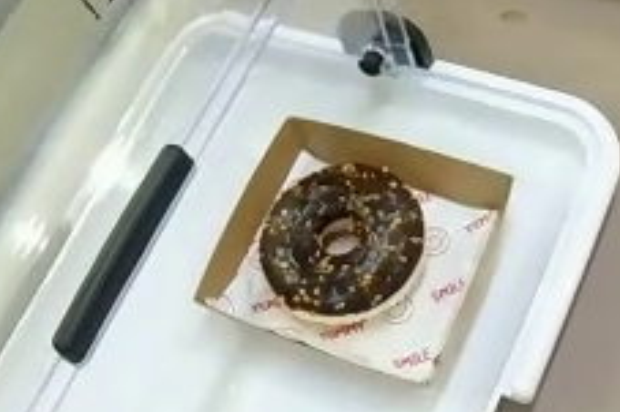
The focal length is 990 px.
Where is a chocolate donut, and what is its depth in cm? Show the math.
Position in the image: (345, 233)
Edges: (267, 279), (416, 205)
Apparent size = √((416 - 267)² + (279 - 205)²) = 166 px
Real size ≈ 9.1 cm
Depth = focal length × real size / apparent size = 990 × 9.1 / 166 = 54.3 cm
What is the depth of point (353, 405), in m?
0.52
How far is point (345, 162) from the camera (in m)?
0.56
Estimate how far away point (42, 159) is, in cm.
43.7
